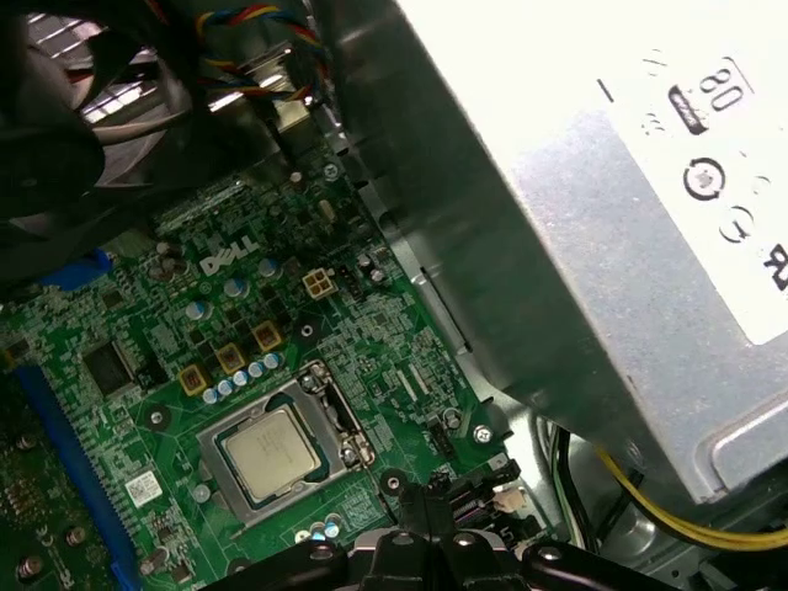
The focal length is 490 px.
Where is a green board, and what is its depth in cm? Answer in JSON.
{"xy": [371, 331], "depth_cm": 21.4}
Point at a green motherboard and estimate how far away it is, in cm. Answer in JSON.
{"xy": [264, 280], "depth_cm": 21.5}
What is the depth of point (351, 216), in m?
0.22
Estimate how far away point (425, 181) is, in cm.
12.5
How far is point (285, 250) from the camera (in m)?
0.22
